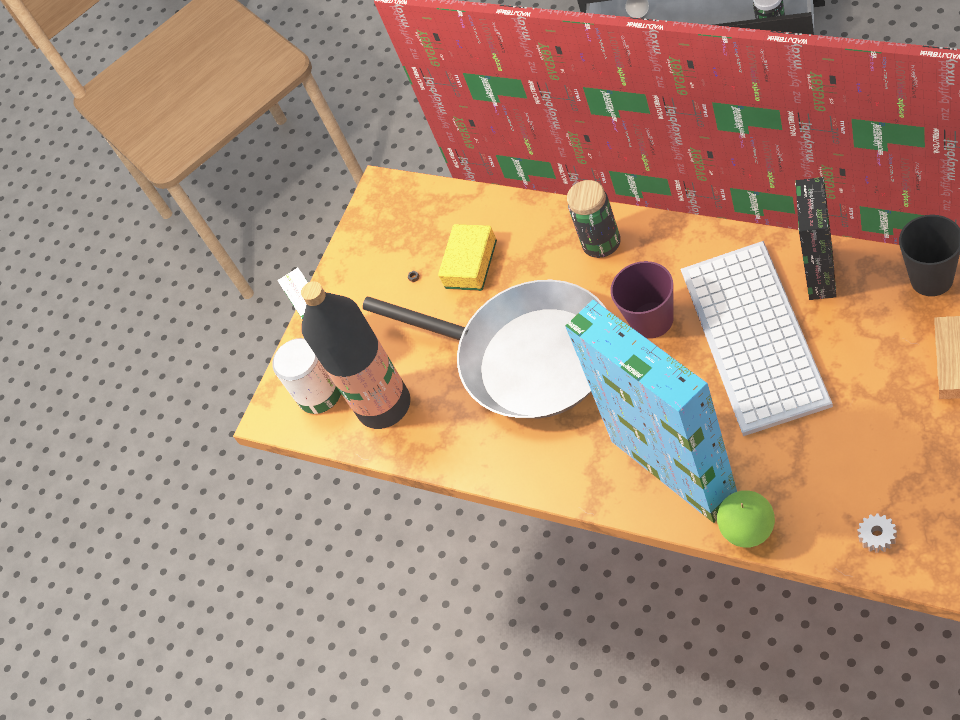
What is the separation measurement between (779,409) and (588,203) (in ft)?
1.373

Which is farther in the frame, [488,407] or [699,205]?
[699,205]

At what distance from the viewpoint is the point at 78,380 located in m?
3.594

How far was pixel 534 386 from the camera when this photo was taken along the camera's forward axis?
2238 millimetres

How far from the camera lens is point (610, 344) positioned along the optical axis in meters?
1.872

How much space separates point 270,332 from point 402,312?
50.02 inches

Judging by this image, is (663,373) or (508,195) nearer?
(663,373)

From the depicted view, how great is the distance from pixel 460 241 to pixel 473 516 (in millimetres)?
900

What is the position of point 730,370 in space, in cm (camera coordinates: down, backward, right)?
(1.5, -214.9, 35.7)

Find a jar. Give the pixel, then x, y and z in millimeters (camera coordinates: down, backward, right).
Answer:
(593,219), at (-210, -2247, 169)

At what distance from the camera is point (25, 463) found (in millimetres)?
3504

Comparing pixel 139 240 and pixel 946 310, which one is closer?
pixel 946 310

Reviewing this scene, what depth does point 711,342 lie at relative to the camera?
2.185 meters

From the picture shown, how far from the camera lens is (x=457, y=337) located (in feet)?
7.475

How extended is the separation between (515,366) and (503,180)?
2.189 ft

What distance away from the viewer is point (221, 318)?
357.7 centimetres

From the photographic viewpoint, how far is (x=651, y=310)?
2.151 m

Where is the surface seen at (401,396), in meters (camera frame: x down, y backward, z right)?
(0.055, -2.253, -0.117)

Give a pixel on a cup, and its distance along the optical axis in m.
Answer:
[930, 248], 2.149 m
